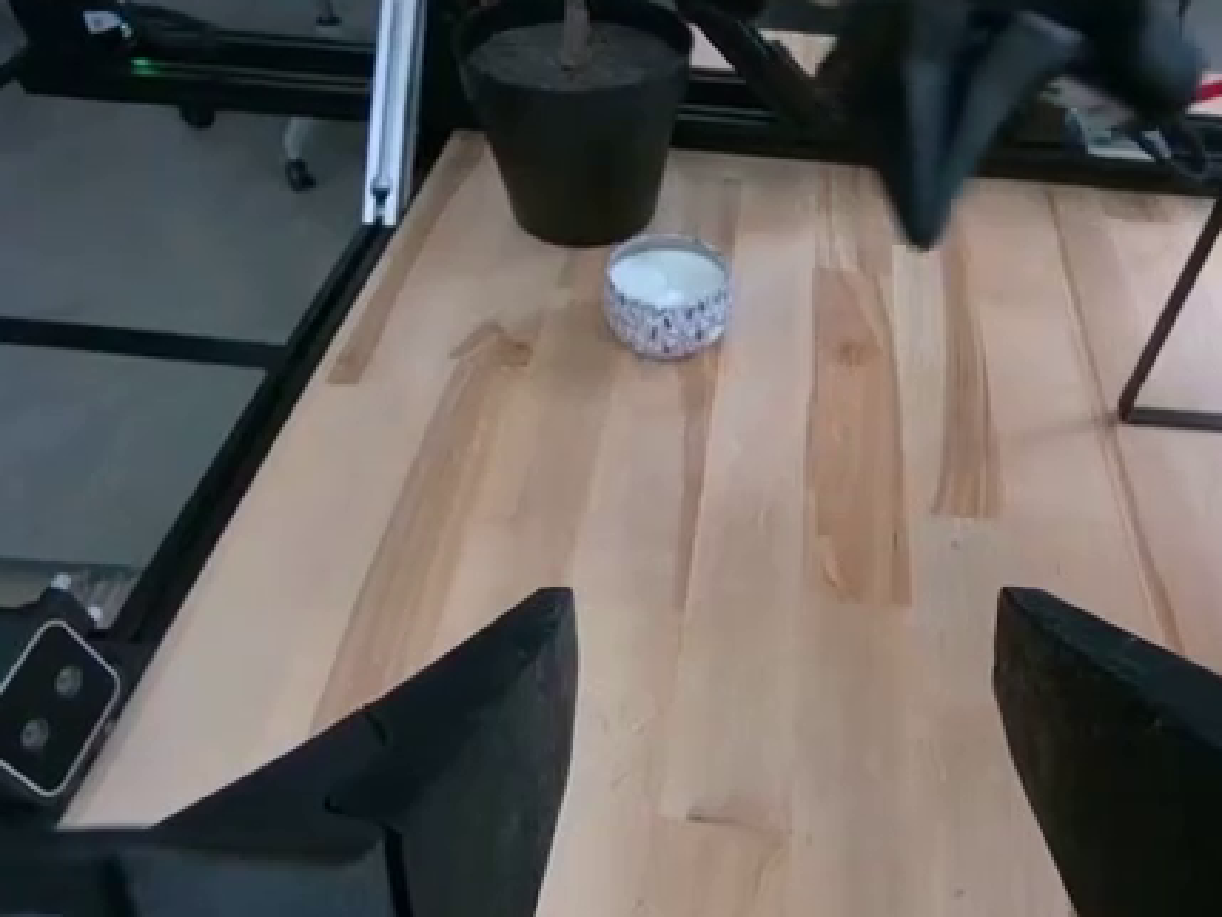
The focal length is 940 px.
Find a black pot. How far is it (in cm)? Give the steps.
Position in the image: (582, 143)
Edge pixels: (479, 118), (673, 118)
Apparent span = 673 - 479 = 194 px
Physical span: about 9.5 cm
Distance from the camera = focal length * physical span / apparent span = 940 * 9.5 / 194 = 46.0 cm
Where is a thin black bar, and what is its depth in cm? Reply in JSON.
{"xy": [101, 340], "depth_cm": 166.7}
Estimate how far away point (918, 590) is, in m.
0.366
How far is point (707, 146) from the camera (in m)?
0.580
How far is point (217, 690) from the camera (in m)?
0.323
